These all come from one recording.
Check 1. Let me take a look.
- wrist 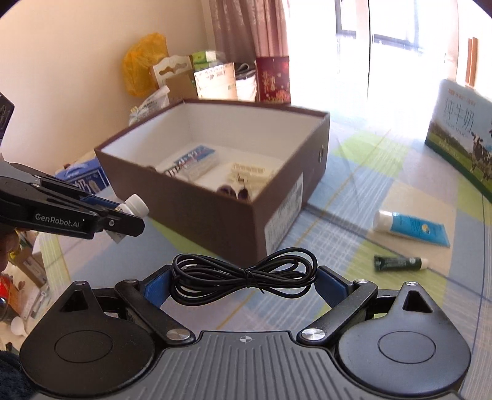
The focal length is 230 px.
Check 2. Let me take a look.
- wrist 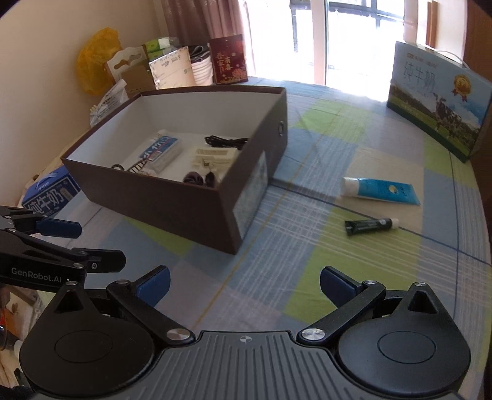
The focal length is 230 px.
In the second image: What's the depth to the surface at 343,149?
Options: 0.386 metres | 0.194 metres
0.386 metres
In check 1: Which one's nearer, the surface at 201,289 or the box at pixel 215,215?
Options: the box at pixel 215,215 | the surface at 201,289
the surface at 201,289
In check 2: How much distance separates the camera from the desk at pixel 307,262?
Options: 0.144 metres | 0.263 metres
0.263 metres
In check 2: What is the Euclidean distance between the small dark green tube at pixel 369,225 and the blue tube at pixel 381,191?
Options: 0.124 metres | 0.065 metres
0.065 metres
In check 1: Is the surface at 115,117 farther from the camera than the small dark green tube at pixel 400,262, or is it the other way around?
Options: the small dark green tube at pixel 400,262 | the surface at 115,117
the surface at 115,117
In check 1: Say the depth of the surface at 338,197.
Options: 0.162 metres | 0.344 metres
0.344 metres
